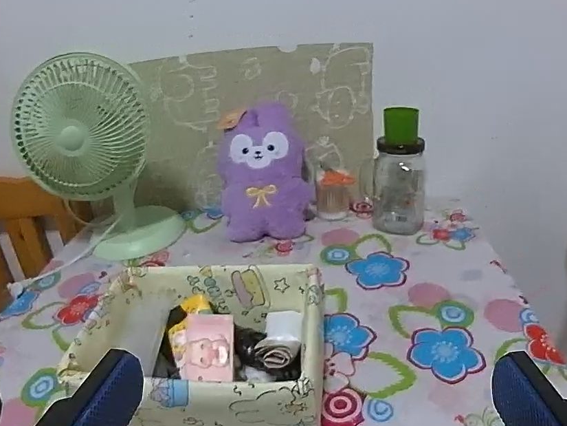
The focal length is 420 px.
In a copy of this image mirrored top-to-bottom, is the green desk fan to the left or right of the purple plush bunny?
[A] left
[B] right
A
Would the test x > width / 2 evaluate to true for the green desk fan?
[A] yes
[B] no
B
If the image is read out row by row starting from the top, is the purple plush bunny reached before the green desk fan?
[A] no
[B] yes
A
